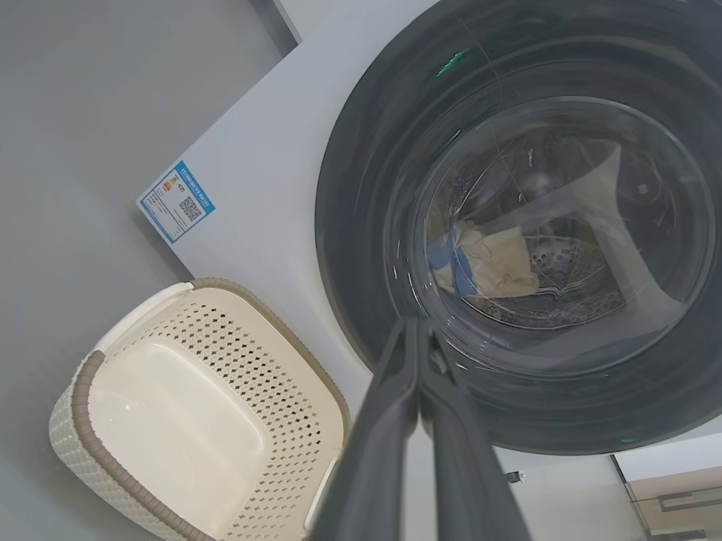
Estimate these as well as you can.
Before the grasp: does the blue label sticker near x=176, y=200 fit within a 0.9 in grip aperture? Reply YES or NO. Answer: NO
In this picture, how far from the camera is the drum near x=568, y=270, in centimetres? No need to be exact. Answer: 35
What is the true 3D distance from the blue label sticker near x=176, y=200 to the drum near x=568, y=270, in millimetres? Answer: 405
